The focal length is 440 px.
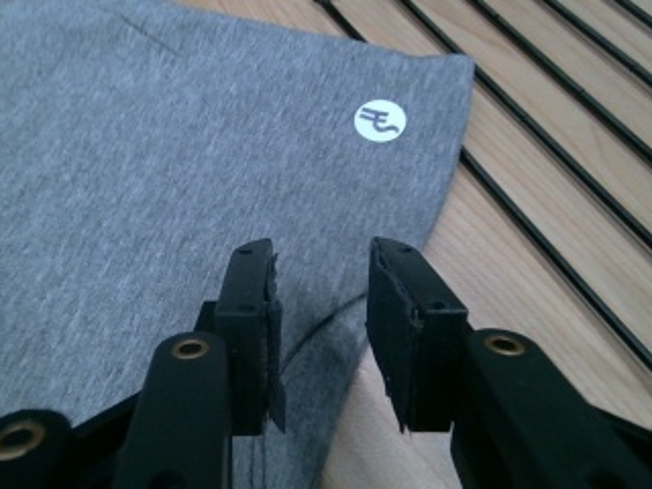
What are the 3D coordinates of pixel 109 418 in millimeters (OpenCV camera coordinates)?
(-31, 25, 60)

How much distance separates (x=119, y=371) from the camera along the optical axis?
0.315 ft

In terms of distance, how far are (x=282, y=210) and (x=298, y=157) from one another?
23mm

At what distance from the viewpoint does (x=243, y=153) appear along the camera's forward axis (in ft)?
0.47

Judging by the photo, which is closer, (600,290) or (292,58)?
(600,290)

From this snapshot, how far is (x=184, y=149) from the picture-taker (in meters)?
0.14

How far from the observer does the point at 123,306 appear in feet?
0.34

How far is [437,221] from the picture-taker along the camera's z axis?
5.67 inches

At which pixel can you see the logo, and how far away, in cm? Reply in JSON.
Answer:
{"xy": [379, 121], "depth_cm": 15.8}

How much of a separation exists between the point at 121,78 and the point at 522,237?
0.496ft

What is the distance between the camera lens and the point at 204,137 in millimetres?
145

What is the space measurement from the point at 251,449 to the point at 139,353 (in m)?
0.03

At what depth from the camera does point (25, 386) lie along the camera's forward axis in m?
0.09

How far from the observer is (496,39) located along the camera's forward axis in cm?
19.6

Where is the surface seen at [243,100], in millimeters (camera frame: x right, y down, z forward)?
(-30, -52, 157)

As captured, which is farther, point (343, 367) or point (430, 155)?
point (430, 155)

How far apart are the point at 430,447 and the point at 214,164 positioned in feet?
0.33

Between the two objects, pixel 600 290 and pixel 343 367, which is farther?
pixel 600 290
